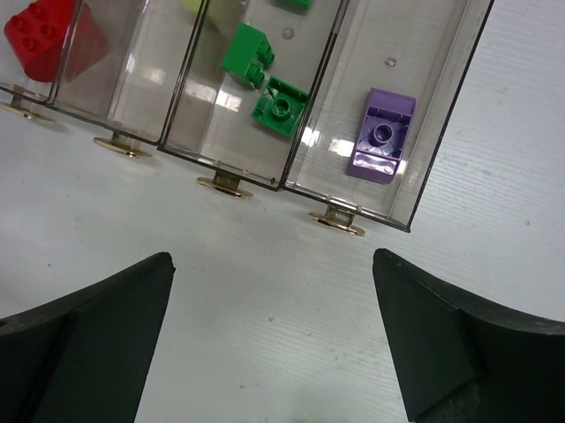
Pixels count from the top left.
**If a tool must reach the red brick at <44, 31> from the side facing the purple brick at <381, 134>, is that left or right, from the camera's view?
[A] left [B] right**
[B]

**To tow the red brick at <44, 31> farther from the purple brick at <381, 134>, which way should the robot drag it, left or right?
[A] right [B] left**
[B]

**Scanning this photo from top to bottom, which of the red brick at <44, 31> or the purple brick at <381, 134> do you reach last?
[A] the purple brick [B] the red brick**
[A]

